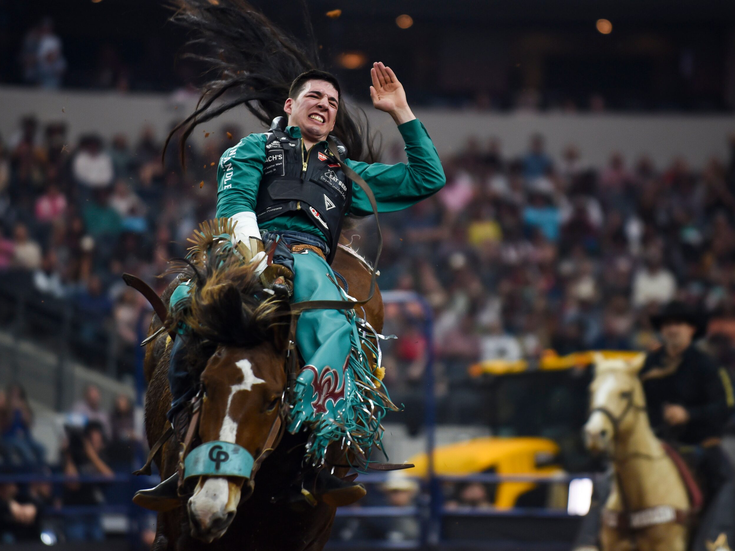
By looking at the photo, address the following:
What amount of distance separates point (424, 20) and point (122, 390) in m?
14.2

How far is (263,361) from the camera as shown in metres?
6.83

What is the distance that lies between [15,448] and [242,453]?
40.8 ft

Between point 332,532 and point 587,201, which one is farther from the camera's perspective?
point 587,201

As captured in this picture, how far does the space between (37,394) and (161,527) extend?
13906mm

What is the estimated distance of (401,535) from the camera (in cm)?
1851

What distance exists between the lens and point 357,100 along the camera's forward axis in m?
10.7

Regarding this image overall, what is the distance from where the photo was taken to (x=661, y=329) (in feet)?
48.1

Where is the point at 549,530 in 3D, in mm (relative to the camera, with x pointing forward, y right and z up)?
(17162, 1556, -2188)

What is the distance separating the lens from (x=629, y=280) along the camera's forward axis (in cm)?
2801

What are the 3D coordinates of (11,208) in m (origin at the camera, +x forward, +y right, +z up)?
(25.61, -4.55, 0.86)

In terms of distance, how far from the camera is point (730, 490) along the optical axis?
13.9m

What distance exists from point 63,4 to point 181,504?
25424mm

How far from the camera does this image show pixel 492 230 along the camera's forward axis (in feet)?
95.9

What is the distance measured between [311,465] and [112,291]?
17.2 metres

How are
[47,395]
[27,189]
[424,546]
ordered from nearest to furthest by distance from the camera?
1. [424,546]
2. [47,395]
3. [27,189]

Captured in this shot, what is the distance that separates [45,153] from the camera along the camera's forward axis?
88.2ft

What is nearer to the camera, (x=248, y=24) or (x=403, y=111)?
(x=403, y=111)

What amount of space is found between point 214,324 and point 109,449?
11.3 meters

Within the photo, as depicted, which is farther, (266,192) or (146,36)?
(146,36)

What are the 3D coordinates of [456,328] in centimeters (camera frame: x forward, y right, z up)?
(2551, 113, -67)

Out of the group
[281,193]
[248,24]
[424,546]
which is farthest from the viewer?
[424,546]

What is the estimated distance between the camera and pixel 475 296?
2643 centimetres
